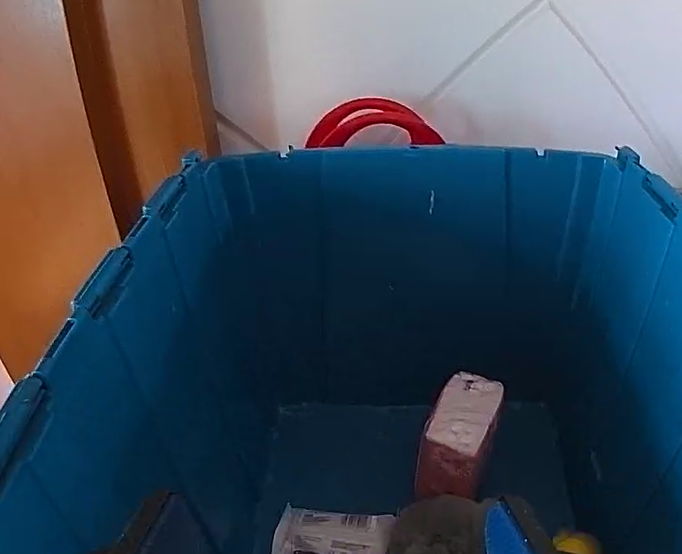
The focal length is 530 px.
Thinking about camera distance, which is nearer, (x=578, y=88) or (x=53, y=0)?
(x=53, y=0)

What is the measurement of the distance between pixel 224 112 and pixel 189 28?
157 millimetres

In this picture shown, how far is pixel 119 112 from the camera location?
1.886 ft

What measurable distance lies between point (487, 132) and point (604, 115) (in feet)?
0.574

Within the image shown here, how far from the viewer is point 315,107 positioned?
26.81 inches

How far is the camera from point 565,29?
1.978ft

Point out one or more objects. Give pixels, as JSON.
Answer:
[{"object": "blue crate", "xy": [418, 313]}]

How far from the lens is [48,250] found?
2.069 feet

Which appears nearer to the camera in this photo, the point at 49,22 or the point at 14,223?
the point at 49,22

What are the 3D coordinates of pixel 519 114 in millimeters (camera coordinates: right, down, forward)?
(239, -225, 672)

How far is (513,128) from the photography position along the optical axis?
2.240 feet

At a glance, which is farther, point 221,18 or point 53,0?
point 221,18

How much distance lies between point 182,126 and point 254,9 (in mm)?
180

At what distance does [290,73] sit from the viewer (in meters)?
0.655

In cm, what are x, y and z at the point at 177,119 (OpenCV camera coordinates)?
(-18.9, -19.0, 59.0)

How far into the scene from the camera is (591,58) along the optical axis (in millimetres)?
620

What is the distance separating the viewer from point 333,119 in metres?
0.643

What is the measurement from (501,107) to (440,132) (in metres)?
0.091
